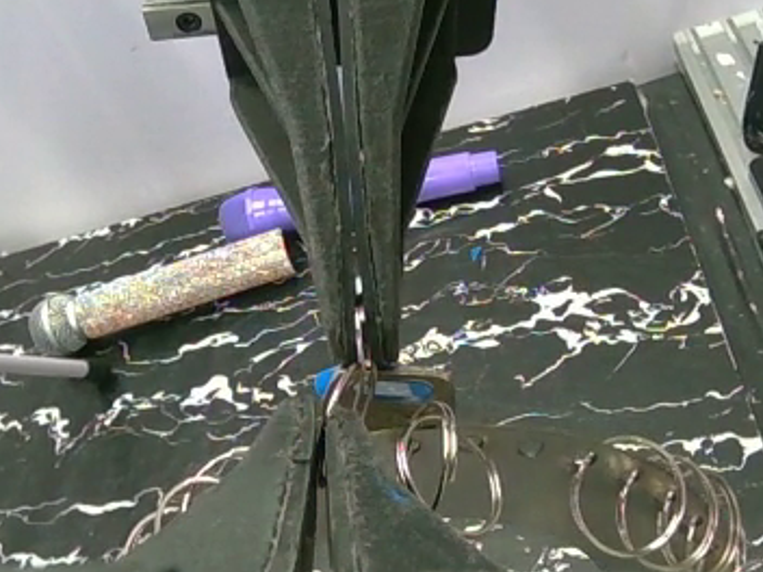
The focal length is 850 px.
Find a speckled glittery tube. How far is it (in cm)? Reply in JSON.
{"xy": [170, 289], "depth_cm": 68.3}
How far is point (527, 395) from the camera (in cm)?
51.9
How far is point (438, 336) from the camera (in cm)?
58.1
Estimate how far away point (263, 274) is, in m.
0.670
